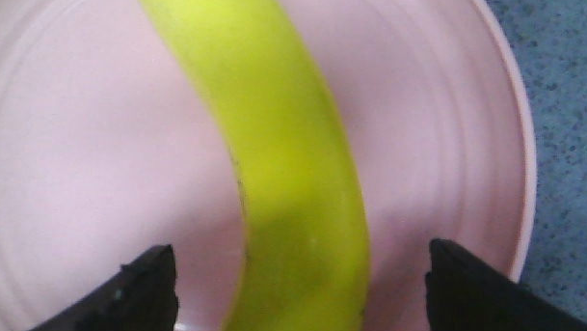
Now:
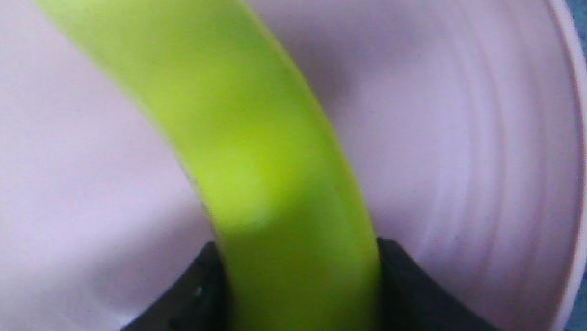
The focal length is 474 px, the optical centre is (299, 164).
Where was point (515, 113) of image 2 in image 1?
[469, 132]
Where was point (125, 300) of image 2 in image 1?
hidden
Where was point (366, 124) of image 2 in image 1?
[349, 141]
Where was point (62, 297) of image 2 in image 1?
[95, 285]
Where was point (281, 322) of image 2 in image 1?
on the gripper
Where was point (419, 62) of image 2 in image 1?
[392, 91]
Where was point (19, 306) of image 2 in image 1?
[59, 291]
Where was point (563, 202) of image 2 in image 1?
[507, 202]
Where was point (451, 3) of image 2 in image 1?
[417, 44]
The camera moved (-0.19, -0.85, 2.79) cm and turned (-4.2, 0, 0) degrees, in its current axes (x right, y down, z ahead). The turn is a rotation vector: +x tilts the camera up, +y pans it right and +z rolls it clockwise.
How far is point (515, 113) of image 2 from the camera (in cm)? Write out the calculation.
In image 1: (469, 132)
Lens distortion: small
Without the rotation = (469, 132) rotated by (4.2, 0, 0) degrees = (470, 97)
Parallax in x = 470 - 515 = -45 px
Pixels from centre = 470 - 299 = 171 px
Depth = (focal length * move right - pixels from centre * move ahead) / parallax = (474 * (-0.19) - 171 * 2.79) / (-45) = (-90.06 - 477.09) / (-45) = -567.15 / (-45) = 12.6 cm
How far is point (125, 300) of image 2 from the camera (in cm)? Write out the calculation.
In image 1: hidden, so can't triangulate
Depth ~ 13.1 cm
